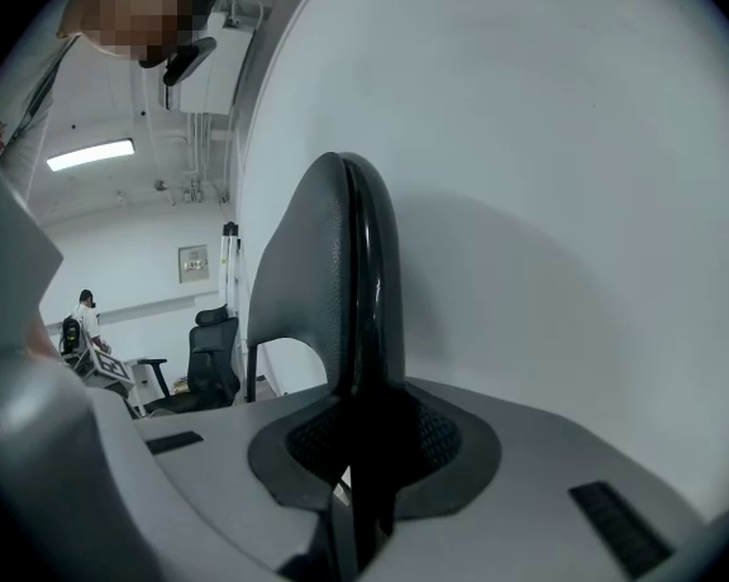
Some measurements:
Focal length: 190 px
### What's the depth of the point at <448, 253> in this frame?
17.6 cm

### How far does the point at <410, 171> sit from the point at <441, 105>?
7.7 cm

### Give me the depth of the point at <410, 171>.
18.5 cm

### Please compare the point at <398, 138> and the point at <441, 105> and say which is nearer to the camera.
the point at <441, 105>

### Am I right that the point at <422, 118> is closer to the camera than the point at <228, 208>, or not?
yes

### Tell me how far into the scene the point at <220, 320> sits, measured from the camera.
149.0 cm

